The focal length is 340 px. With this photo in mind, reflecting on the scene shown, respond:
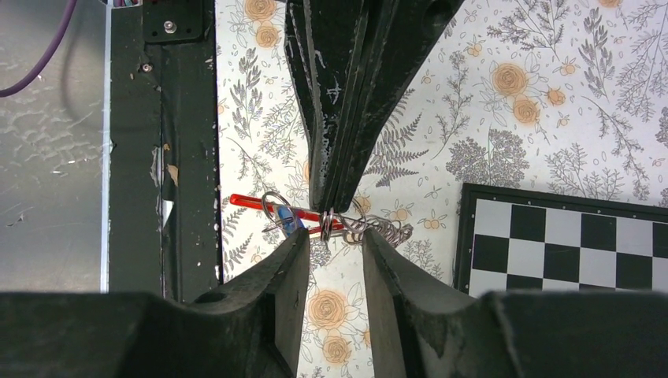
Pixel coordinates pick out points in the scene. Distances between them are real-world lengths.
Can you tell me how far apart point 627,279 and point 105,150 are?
0.567 meters

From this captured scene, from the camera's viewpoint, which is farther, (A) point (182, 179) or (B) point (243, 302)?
(A) point (182, 179)

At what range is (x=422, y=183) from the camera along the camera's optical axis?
14.61 inches

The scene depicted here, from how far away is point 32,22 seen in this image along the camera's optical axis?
0.404 m

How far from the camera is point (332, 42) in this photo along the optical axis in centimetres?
9.9

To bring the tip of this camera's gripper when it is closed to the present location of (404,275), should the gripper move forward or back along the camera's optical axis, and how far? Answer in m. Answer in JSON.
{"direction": "back", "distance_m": 0.059}

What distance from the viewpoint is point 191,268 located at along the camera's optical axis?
0.363m

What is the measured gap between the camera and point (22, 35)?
15.81 inches

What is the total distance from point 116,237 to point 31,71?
0.215m

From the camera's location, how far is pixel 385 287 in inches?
3.25

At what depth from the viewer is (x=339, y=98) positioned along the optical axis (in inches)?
4.27

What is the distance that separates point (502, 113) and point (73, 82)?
0.495 m

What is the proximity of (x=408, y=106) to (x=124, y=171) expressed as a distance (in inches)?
12.79

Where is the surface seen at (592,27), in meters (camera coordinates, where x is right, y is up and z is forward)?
(0.296, 0.191, 0.391)

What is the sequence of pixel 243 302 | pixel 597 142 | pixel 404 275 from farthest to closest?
pixel 597 142
pixel 404 275
pixel 243 302

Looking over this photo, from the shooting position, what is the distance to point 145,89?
15.27 inches

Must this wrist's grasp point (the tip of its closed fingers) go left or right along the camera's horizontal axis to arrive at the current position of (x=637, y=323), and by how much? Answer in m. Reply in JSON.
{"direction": "right", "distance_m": 0.029}

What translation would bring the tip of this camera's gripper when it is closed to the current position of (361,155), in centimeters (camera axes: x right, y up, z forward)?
(0.9, 3.2, -2.9)

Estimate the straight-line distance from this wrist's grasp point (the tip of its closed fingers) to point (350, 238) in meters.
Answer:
0.217

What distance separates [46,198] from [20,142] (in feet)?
0.243

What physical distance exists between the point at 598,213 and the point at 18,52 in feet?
2.201

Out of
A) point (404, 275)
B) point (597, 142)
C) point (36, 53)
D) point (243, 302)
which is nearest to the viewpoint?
point (243, 302)

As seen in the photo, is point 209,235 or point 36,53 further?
point 36,53

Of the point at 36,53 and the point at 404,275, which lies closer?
the point at 404,275

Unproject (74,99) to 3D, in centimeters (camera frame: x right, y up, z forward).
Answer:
(-30.4, 10.8, 39.0)

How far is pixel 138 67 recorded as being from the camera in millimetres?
389

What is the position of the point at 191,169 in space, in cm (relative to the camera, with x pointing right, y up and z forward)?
(-16.3, 2.6, 37.8)
